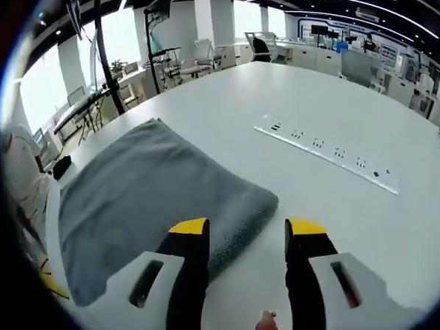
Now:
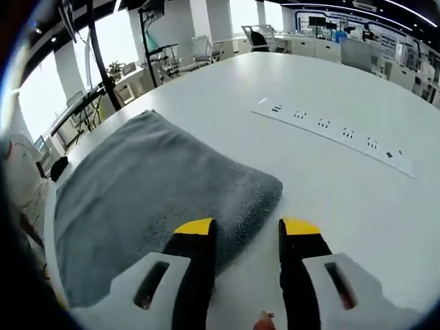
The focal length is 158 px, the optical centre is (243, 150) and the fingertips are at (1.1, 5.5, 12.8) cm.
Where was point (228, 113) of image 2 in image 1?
[231, 128]
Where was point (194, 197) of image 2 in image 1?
[200, 208]
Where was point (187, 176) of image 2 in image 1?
[194, 188]
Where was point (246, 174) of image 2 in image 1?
[248, 189]
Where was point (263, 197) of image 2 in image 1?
[261, 208]
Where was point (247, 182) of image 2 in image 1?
[248, 196]
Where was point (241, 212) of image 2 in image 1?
[241, 221]
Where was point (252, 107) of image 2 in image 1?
[253, 124]
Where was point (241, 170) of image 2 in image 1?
[244, 185]
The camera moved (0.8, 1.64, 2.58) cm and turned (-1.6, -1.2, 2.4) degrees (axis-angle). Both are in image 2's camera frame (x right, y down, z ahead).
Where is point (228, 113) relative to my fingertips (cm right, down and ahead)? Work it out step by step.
Same point in image 1: (231, 128)
Lens distortion: too large to triangulate
Depth ~ 27.0 cm
Right of the camera ~ -2.6 cm
Down from the camera ~ -6.5 cm
From the fingertips = (right, down, depth) - fingertips = (-2.6, -6.5, 27.0) - (1.1, 5.5, 12.8) = (-3.7, -12.0, 14.2) cm
Between the fingers? no
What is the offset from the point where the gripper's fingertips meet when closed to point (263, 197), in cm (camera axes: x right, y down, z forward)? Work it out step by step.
Same point in image 1: (261, 208)
Lens distortion: small
Corrected for the turn = (261, 208) rotated by (1.6, 1.2, -2.4) degrees = (266, 202)
Parallax in y = 202 - 197 = 5 px, too small to triangulate
Depth ~ 13.7 cm
Right of the camera ~ 1.9 cm
Down from the camera ~ 4.3 cm
From the fingertips = (right, down, depth) - fingertips = (1.9, 4.3, 13.7) - (1.1, 5.5, 12.8) = (0.8, -1.2, 0.9) cm
Between the fingers? maybe
